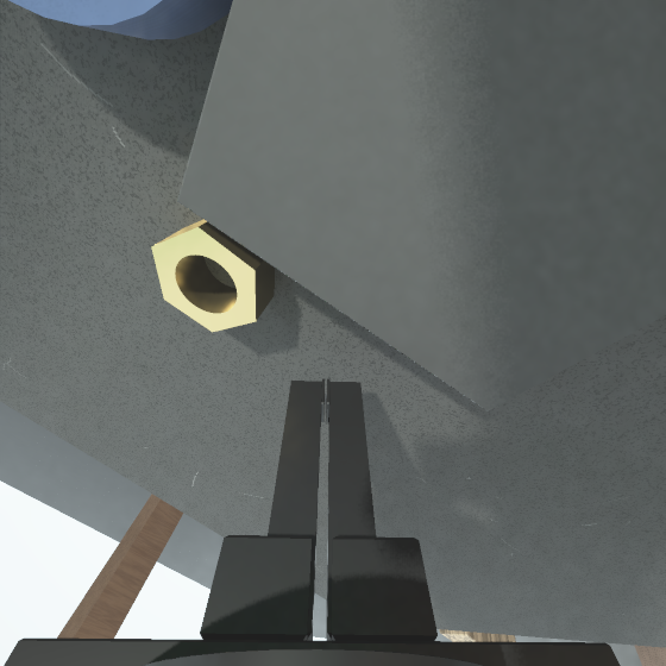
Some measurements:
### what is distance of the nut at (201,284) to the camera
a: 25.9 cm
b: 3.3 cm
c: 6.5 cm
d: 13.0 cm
d

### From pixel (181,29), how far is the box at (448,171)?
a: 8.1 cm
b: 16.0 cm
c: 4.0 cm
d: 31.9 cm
a

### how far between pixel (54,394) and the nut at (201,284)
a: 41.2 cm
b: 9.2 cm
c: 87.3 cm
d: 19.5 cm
d

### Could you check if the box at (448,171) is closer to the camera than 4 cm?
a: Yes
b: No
b

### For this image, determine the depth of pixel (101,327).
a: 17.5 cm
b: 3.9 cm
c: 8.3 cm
a

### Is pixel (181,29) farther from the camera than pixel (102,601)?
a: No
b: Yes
a

